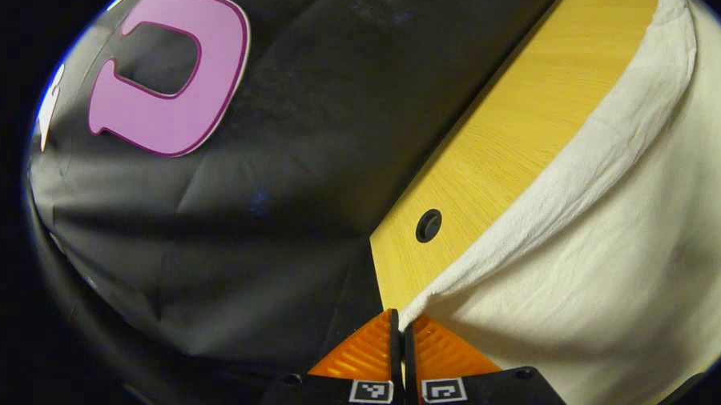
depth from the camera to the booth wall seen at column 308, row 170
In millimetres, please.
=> 371 millimetres.
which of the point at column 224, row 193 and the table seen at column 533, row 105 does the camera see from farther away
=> The point at column 224, row 193.
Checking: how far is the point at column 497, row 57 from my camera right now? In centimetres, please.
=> 31.8 centimetres.
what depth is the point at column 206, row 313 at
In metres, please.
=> 0.384 metres.
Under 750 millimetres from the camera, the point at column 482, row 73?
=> Yes.
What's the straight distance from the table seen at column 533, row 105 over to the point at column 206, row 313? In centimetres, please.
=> 65.1 centimetres.
